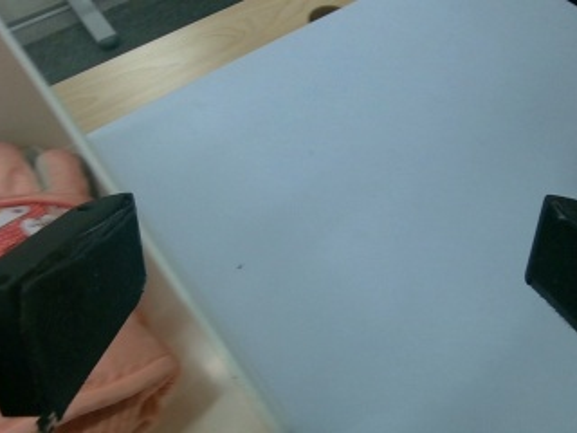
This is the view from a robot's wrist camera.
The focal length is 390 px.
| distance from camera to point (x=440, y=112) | 34.6 centimeters |
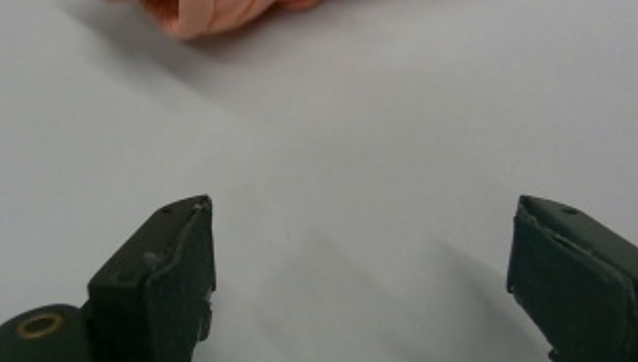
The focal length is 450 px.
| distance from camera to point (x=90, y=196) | 14.1 centimeters |
